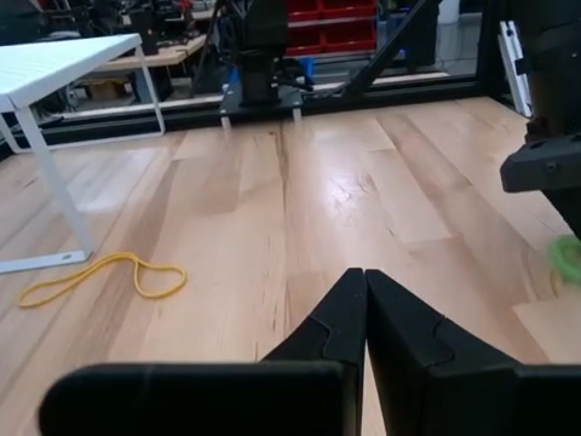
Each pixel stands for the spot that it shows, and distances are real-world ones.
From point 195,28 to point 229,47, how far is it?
2.011m

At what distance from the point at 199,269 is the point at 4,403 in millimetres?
134

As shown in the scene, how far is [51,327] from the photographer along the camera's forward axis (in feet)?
0.912

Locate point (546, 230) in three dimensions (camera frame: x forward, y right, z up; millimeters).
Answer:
(291, 203, -10)

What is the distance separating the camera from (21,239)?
38.9 cm

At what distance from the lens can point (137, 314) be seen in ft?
0.909

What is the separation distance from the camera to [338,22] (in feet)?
10.824

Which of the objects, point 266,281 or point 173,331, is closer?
point 173,331

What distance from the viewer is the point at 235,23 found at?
53.3cm

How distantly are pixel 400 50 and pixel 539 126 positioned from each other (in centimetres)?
38.8

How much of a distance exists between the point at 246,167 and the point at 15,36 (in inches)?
111.97

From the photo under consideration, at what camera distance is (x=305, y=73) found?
75.6 cm

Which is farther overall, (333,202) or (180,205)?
(180,205)

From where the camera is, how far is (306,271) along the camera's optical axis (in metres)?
0.291

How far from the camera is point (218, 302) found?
276mm

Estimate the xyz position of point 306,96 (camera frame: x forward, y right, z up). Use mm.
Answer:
(618, 27, 191)

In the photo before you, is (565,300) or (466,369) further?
(565,300)

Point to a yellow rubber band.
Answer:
[121,257]
